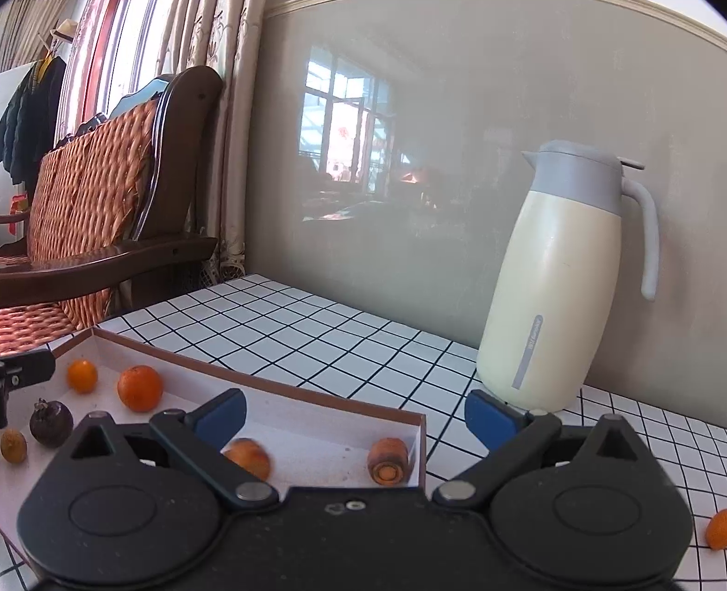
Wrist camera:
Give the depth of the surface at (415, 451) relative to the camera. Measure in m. about 0.224 m
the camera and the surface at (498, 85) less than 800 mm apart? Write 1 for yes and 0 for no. 1
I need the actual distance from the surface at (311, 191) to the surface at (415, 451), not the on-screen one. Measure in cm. about 47.7 cm
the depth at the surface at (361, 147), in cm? about 51.5 cm
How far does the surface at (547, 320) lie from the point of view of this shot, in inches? about 11.7 in
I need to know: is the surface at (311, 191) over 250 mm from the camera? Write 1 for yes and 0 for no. 1
